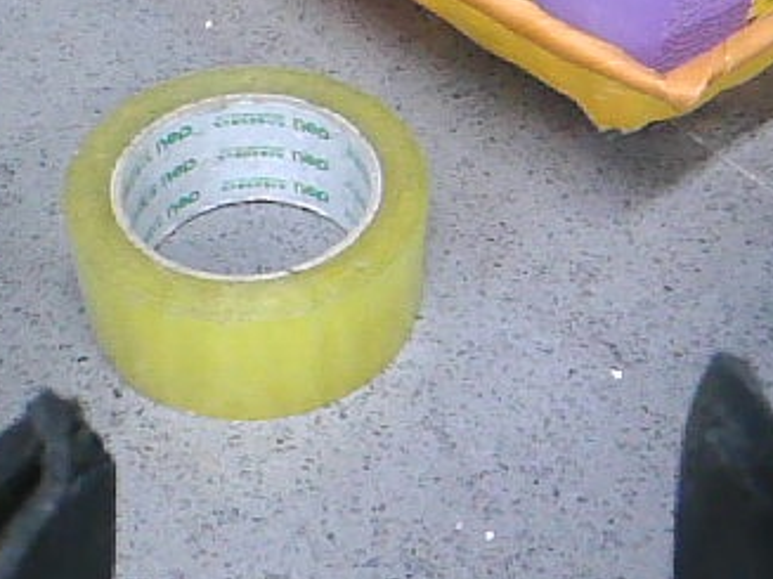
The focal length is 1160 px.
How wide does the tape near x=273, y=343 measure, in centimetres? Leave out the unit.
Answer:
10.1
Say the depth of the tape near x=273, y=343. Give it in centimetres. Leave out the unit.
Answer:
32.8
